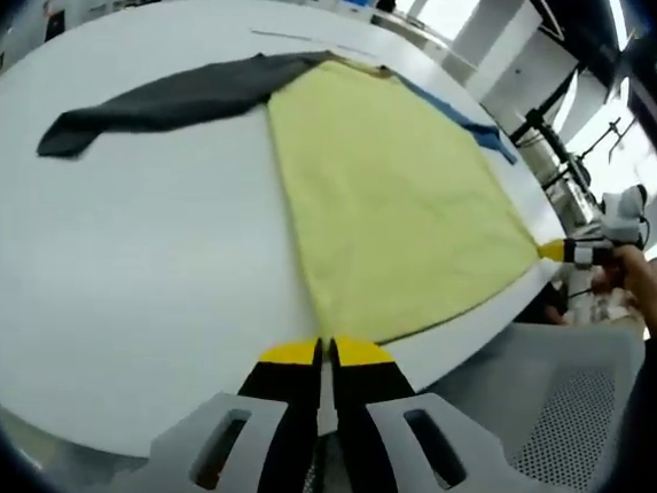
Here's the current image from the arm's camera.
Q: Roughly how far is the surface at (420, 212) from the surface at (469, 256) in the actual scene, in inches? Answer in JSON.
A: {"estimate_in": 2.7}
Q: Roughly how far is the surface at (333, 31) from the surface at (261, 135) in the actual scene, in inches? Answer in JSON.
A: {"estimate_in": 21.1}
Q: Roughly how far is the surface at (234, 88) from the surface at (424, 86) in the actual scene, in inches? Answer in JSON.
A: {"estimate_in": 17.3}
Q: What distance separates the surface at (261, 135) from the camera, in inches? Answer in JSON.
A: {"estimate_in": 7.4}
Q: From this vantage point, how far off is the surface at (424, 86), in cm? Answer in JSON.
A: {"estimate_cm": 43.2}
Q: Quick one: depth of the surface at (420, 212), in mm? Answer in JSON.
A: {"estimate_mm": 209}
